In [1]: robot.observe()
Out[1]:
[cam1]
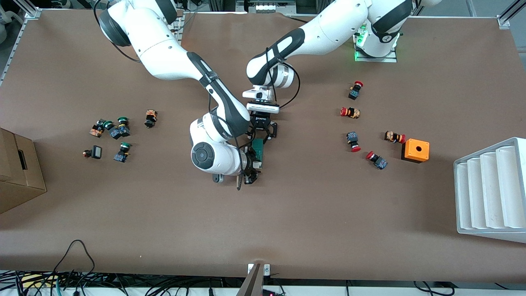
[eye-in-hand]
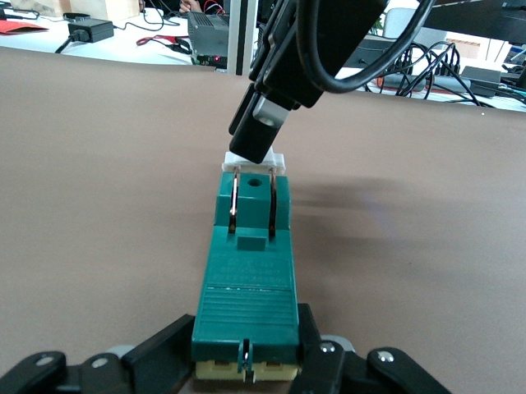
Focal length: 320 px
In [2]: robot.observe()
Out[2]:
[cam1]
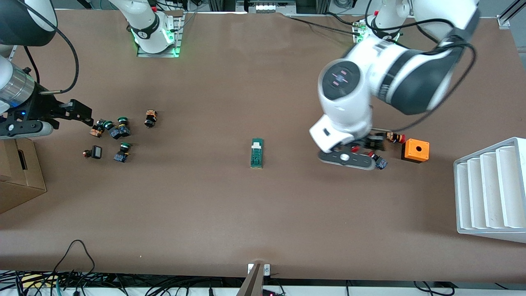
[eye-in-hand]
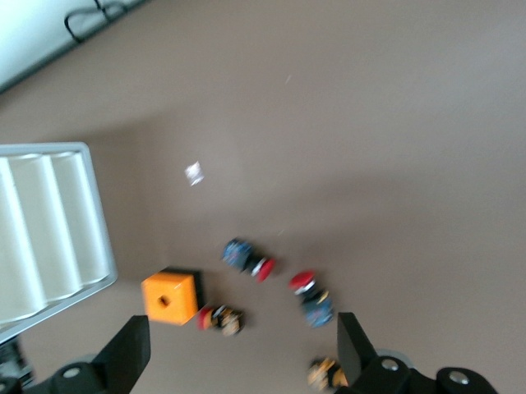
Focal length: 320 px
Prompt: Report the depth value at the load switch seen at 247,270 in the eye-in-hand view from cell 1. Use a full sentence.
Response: The distance between the camera and the load switch seen at 247,270 in the eye-in-hand view from cell 1 comes out to 14.8 centimetres.

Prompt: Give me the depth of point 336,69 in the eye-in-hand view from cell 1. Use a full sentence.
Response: The z-distance from the camera to point 336,69 in the eye-in-hand view from cell 1 is 15.3 centimetres.

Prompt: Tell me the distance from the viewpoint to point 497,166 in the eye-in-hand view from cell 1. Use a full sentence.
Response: The distance from the camera to point 497,166 in the eye-in-hand view from cell 1 is 36.8 centimetres.

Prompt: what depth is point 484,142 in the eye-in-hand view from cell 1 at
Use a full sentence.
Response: Point 484,142 in the eye-in-hand view from cell 1 is at a depth of 42.9 centimetres.

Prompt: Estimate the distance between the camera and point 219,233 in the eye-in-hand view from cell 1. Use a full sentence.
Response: Point 219,233 in the eye-in-hand view from cell 1 appears at a camera distance of 16.7 centimetres.

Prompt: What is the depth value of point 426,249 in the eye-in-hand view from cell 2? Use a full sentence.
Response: Relative to the camera, point 426,249 in the eye-in-hand view from cell 2 sits at a depth of 42.3 centimetres.

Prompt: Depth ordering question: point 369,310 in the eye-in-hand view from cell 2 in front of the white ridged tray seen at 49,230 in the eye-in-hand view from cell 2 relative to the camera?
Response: yep

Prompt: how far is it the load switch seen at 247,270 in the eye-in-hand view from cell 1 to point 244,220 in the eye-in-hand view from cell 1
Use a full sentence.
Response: A straight line from the load switch seen at 247,270 in the eye-in-hand view from cell 1 to point 244,220 in the eye-in-hand view from cell 1 would be 3.1 centimetres long.

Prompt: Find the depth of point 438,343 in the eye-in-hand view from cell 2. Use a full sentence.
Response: Point 438,343 in the eye-in-hand view from cell 2 lies at roughly 44.0 centimetres from the camera.

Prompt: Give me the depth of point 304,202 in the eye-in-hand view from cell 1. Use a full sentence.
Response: Point 304,202 in the eye-in-hand view from cell 1 is at a depth of 25.8 centimetres.

